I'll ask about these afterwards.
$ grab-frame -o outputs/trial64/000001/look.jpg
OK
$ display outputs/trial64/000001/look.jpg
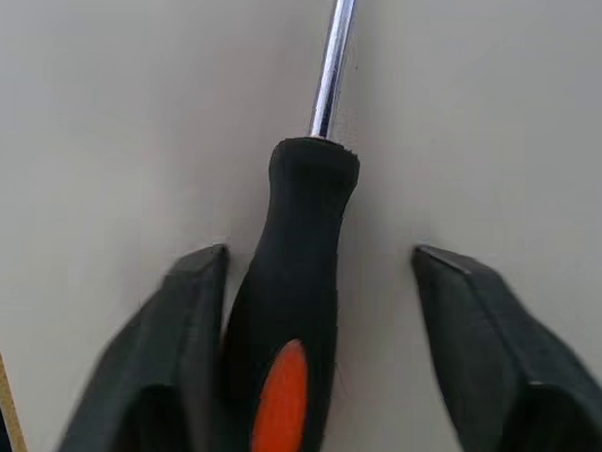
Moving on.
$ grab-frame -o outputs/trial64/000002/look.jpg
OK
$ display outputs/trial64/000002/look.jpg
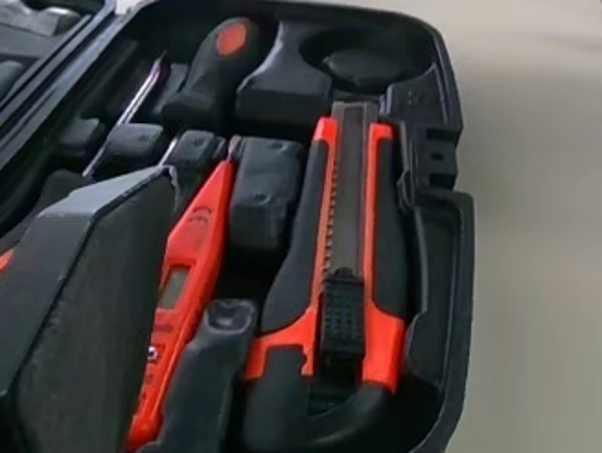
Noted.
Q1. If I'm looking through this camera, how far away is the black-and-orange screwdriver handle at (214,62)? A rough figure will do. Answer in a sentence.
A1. I'd say 29 centimeters.

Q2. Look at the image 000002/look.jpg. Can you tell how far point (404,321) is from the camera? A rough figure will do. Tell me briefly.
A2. Roughly 19 centimeters.

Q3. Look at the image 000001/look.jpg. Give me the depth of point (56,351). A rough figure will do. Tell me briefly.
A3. Roughly 10 centimeters.

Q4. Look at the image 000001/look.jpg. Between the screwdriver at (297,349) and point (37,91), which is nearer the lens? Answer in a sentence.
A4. It's the screwdriver at (297,349).

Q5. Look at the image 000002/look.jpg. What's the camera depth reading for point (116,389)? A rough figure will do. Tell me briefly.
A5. About 8 centimeters.

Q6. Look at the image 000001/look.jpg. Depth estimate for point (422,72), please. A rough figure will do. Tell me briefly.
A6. Around 11 centimeters.

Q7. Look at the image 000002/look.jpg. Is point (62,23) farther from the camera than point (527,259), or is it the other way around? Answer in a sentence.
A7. It's point (62,23).

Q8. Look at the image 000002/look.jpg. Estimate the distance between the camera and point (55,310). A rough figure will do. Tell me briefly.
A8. About 7 centimeters from the camera.

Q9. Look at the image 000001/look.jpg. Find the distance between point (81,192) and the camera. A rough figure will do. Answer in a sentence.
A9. Its depth is about 10 centimeters.

